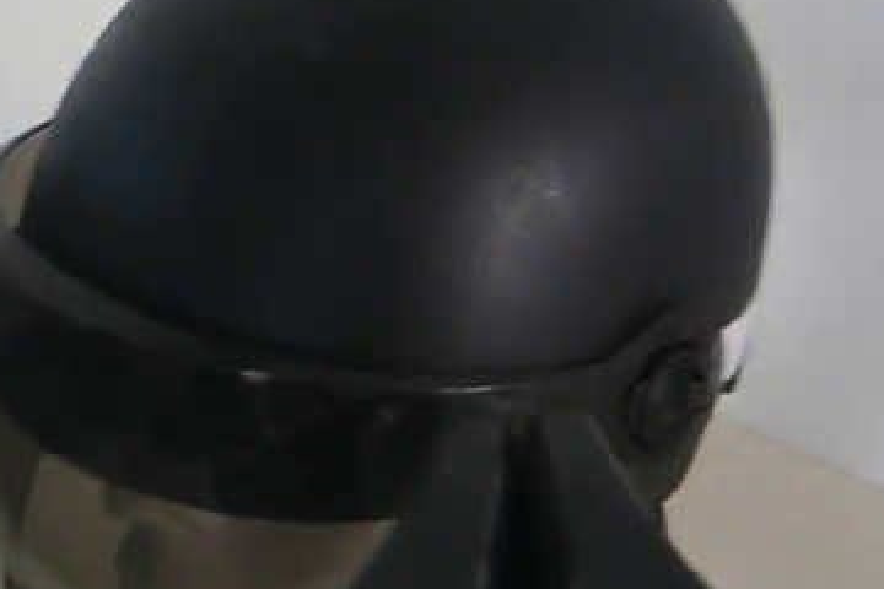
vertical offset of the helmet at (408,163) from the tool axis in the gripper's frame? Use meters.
0.029 m down
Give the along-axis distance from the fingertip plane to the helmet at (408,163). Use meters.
0.171 m
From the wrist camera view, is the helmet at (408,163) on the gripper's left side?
yes
